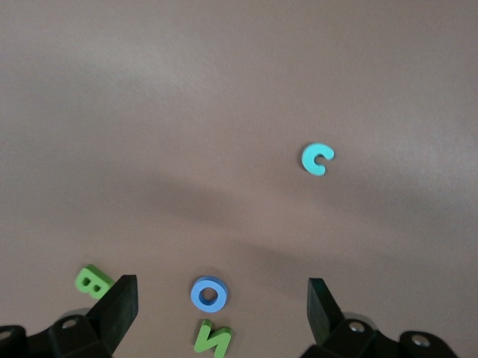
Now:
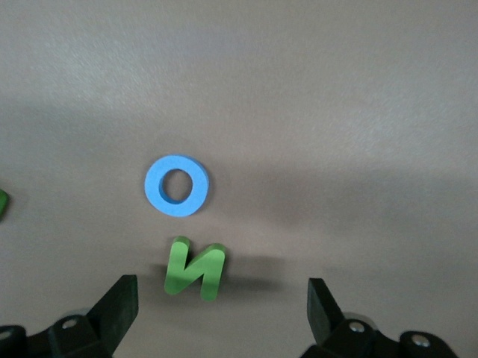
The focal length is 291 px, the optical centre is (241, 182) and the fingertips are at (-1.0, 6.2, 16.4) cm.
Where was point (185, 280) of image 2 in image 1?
[206, 347]
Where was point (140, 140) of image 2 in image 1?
[188, 262]
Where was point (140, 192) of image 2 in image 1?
[188, 297]
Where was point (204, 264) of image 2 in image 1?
[218, 339]
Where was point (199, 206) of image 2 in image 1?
[221, 308]
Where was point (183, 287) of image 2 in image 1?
[204, 349]
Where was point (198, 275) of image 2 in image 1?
[214, 345]
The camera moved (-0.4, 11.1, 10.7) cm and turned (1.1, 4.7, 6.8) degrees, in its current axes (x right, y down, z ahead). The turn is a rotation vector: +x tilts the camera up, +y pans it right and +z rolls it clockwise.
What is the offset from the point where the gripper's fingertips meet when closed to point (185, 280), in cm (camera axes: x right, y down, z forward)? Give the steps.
In image 1: (206, 347)
Lens distortion: small
Without the rotation = (206, 347) rotated by (-1.1, -4.7, -6.8) degrees = (202, 361)
Shift in y = 361 − 280 = 81 px
Pixels from centre = 361 − 182 = 179 px
Depth = (focal length × move down − pixels from centre × move ahead) / shift = (291 × 11.1 − 179 × 10.7) / 81 = (3230.1 − 1915.3) / 81 = 1314.8 / 81 = 16.2 cm
Right of the camera = (x − centre x) × depth / focal length = (185 − 241) × 16.2 / 291 = -3.1 cm
Down from the camera = (y − centre y) × depth / focal length = (280 − 182) × 16.2 / 291 = 5.5 cm
From the fingertips = (right, down, depth) − fingertips = (-3.1, 5.5, 16.2) − (-1.0, 6.2, 16.4) = (-2.1, -0.7, -0.2) cm
Between the fingers? maybe
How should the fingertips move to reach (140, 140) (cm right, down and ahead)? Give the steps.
In image 1: (188, 262)
Lens distortion: small
Without the rotation = (188, 262) rotated by (-1.1, -4.7, -6.8) degrees = (173, 277)
Shift in y = 277 − 140 = 137 px
Pixels from centre = 277 − 182 = 95 px
Depth = (focal length × move down − pixels from centre × move ahead) / shift = (291 × 11.1 − 95 × 10.7) / 137 = (3230.1 − 1016.5) / 137 = 2213.6 / 137 = 16.2 cm
Right of the camera = (x − centre x) × depth / focal length = (140 − 241) × 16.2 / 291 = -5.6 cm
Down from the camera = (y − centre y) × depth / focal length = (140 − 182) × 16.2 / 291 = -2.3 cm
From the fingertips = (right, down, depth) − fingertips = (-5.6, -2.3, 16.2) − (-1.0, 6.2, 16.4) = (-4.6, -8.5, -0.2) cm
Between the fingers? no
